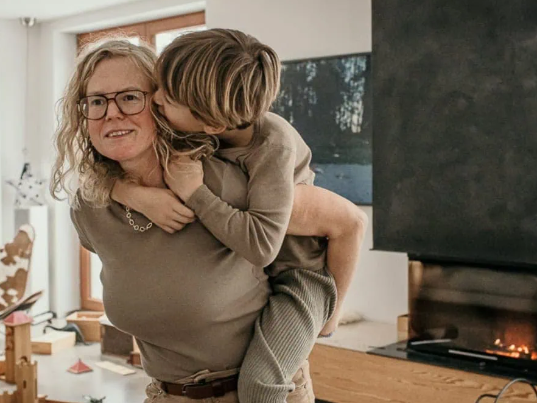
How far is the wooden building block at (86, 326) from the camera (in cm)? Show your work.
Edge pixels: (65, 318), (100, 318)
Real size ≈ 28.1 cm
Apparent size = 100 - 65 = 35 px
Focal length ≈ 770 px
Distance = focal length × real size / apparent size = 770 × 28.1 / 35 = 618.2 cm
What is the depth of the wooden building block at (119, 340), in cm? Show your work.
Edge pixels: (109, 324), (109, 356)
Real size ≈ 22.9 cm
Apparent size = 356 - 324 = 32 px
Distance = focal length × real size / apparent size = 770 × 22.9 / 32 = 551.0 cm
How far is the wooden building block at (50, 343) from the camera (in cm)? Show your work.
Edge pixels: (31, 343), (75, 343)
Real size ≈ 33.7 cm
Apparent size = 75 - 31 = 44 px
Distance = focal length × real size / apparent size = 770 × 33.7 / 44 = 589.8 cm
